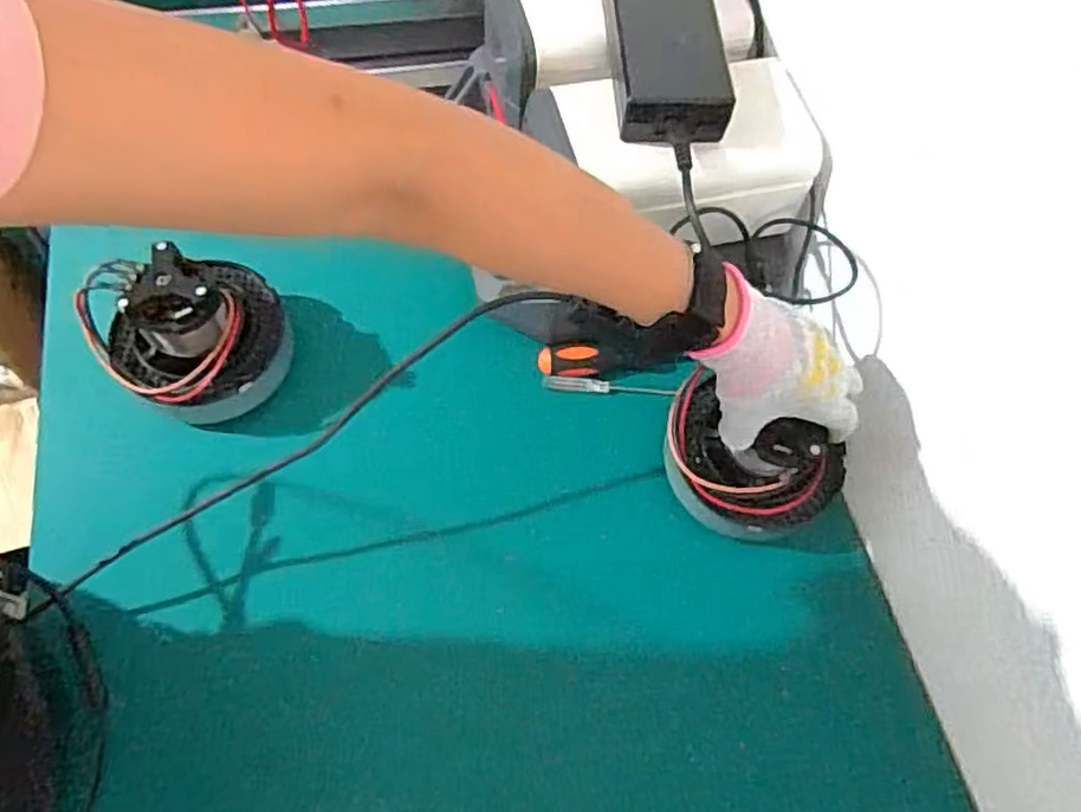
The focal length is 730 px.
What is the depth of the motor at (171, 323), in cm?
53.7
